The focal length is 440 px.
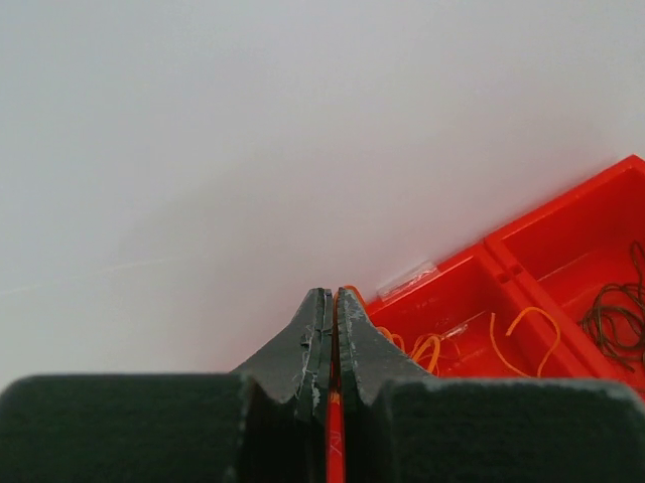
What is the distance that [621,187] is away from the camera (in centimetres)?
29.2

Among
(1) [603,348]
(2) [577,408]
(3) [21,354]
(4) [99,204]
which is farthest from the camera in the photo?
(1) [603,348]

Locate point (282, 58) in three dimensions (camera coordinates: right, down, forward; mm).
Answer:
(-17, -78, 189)

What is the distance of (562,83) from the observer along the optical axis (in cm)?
24.5

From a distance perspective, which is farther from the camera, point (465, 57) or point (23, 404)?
point (465, 57)

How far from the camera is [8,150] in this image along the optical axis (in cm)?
17.9

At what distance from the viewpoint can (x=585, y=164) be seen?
296 mm

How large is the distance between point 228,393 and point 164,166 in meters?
0.19

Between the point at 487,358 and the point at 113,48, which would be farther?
the point at 487,358

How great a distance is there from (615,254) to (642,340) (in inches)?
2.79

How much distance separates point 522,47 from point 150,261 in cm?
22.5

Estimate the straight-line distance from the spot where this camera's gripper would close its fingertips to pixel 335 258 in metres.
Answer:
0.13

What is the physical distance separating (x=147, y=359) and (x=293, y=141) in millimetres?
173

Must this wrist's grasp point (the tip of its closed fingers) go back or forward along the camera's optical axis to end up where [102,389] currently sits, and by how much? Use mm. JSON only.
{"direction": "back", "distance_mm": 115}

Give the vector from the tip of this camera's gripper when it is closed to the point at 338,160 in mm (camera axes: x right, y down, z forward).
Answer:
(3, -63, 83)

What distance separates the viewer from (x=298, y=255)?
267 mm

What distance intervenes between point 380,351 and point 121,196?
164 mm

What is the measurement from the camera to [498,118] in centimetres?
24.7

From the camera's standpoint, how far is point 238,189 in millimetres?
224

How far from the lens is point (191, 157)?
0.20m

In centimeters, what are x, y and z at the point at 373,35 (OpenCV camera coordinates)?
(2.3, -9.2, 19.4)

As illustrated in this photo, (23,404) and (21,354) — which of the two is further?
(21,354)

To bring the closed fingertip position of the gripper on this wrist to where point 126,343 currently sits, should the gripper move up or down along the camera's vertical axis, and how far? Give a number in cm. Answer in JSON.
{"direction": "down", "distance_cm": 4.2}

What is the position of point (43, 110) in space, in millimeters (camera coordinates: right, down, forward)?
(-108, -51, 174)

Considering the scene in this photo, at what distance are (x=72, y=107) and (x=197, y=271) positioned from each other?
0.347 ft

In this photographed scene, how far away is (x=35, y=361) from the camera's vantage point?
255mm

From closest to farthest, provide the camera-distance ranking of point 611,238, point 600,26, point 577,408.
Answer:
point 577,408
point 600,26
point 611,238
